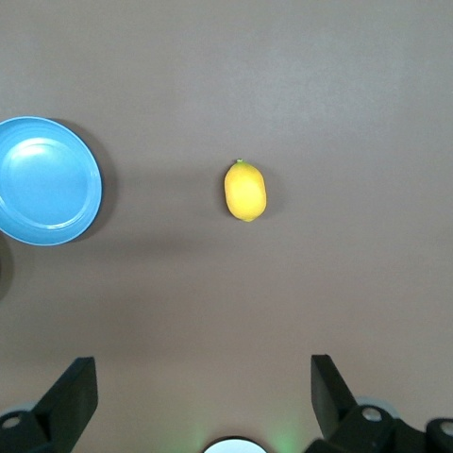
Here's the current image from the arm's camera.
1. If you wanted to hide one of these under the other, which would go on top, the blue plate at x=34, y=172 or the lemon at x=243, y=181?
the blue plate
2. Which would leave less of the scene visible when the robot holds it up to its camera, the lemon at x=243, y=181 or the blue plate at x=34, y=172?
the blue plate
3. When adding a border on one side to centre the blue plate at x=34, y=172, which side gets the border, right or left?
left
